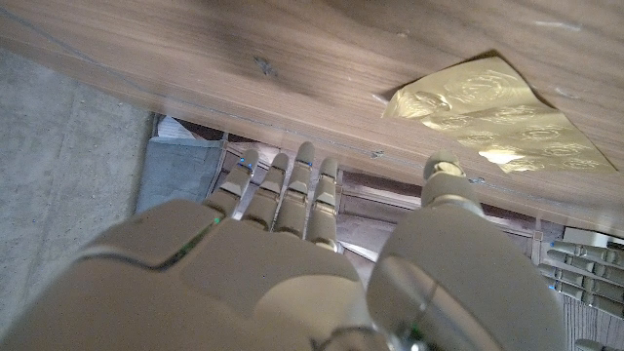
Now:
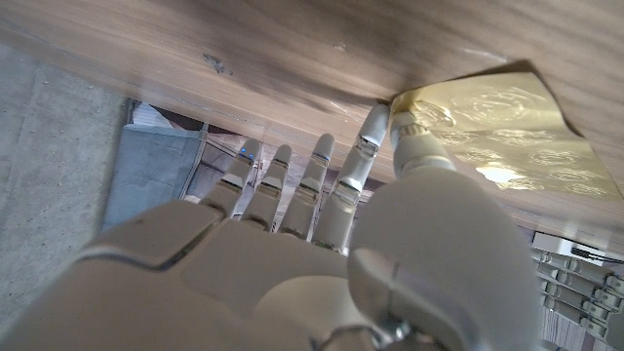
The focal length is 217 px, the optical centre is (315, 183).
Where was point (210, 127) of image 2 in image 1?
[230, 136]
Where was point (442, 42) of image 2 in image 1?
[514, 17]
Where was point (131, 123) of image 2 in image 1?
[156, 136]
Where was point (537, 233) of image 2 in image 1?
[568, 228]
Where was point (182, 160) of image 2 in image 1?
[204, 169]
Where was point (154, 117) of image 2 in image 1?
[177, 129]
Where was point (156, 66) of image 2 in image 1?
[197, 75]
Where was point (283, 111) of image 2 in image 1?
[316, 110]
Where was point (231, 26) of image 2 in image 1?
[293, 25]
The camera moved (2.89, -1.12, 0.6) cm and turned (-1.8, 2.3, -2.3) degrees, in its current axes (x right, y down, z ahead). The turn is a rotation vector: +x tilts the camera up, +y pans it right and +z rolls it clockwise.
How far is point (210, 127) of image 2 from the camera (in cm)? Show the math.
In image 1: (230, 136)
Lens distortion: small
Without the rotation = (230, 136) rotated by (1.8, -2.3, 2.3) degrees = (221, 124)
Parallax in x = 221 - 210 = 11 px
Pixels from centre = 221 - 315 = -94 px
Depth = (focal length × move right - pixels from centre × move ahead) / parallax = (217 × 2.89 - (-94) × 0.6) / 11 = (627.13 - (-56.4)) / 11 = 683.53 / 11 = 62.1 cm
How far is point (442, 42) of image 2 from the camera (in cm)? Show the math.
In image 1: (514, 17)
Lens distortion: small, but non-square pixels can throw off triangulation
Estimated depth ≈ 7.7 cm
